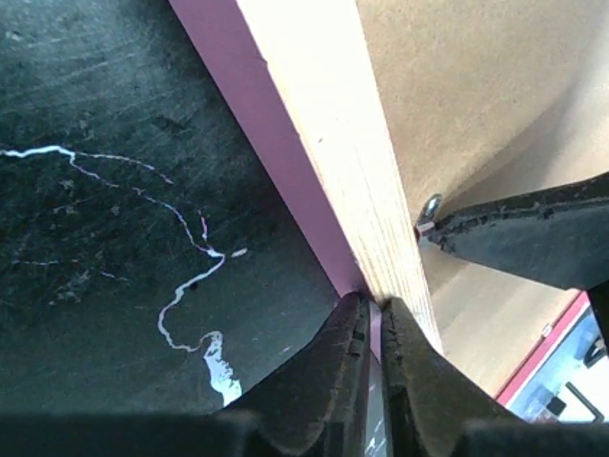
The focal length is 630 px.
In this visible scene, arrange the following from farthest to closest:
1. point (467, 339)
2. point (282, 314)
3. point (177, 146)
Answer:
point (467, 339)
point (282, 314)
point (177, 146)

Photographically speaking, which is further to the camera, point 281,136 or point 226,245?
point 226,245

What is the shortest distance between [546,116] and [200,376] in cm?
12.1

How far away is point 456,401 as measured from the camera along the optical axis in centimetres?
8.1

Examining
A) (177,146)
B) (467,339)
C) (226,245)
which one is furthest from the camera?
(467,339)

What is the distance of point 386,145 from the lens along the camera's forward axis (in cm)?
10.6

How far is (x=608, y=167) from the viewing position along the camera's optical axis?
27.2 cm

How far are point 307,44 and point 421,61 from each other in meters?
0.043

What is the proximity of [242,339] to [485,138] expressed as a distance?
0.256 feet

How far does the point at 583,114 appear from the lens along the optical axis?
0.203 metres

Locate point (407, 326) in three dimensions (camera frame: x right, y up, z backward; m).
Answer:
(0.020, -0.019, -0.117)

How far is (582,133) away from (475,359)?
0.135 m

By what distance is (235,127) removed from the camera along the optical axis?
10.7cm

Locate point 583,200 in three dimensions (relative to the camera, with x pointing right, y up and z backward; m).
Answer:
(0.072, 0.007, -0.154)

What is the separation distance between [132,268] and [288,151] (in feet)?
0.111

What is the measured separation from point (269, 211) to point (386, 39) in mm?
42

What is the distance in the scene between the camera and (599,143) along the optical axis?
9.39 inches

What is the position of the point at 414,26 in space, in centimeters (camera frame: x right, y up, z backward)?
(2.0, 3.6, -10.9)

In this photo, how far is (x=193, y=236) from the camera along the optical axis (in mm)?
115

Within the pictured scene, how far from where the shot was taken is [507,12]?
0.127 metres

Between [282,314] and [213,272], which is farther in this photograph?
[282,314]

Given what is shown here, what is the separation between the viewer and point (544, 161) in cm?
20.1

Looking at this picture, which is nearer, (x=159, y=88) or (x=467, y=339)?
(x=159, y=88)
